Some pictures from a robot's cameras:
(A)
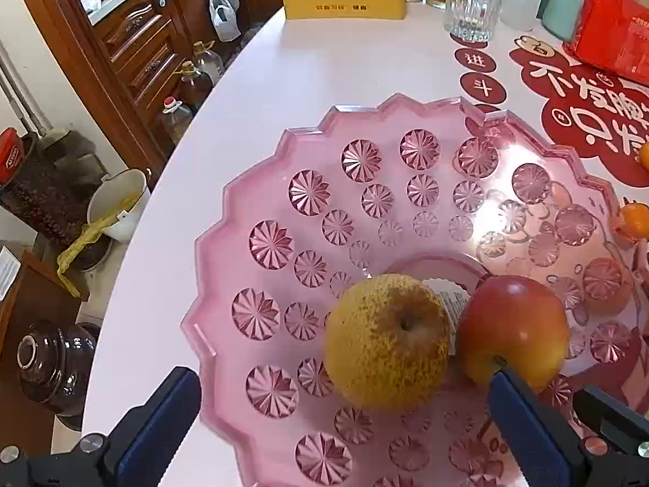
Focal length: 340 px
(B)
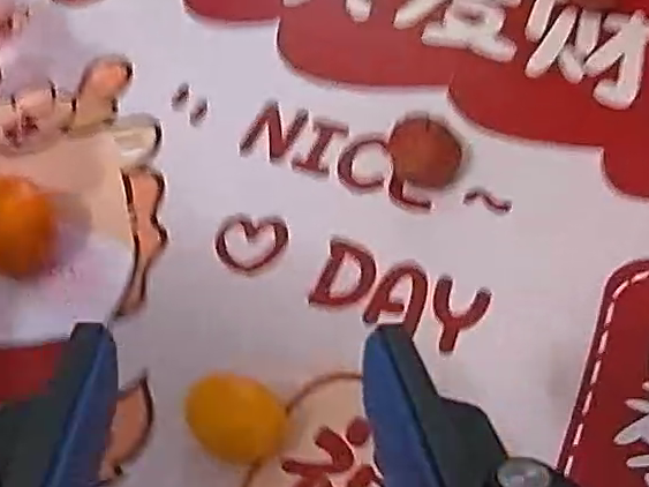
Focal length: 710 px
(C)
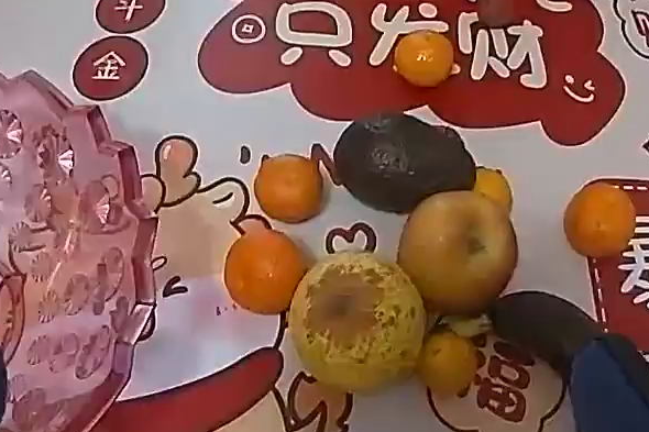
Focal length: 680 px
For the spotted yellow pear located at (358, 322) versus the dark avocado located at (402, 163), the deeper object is the dark avocado.
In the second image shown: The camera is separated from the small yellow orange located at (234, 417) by 9.2 in.
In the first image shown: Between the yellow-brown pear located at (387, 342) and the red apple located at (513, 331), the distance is 2.7 in.
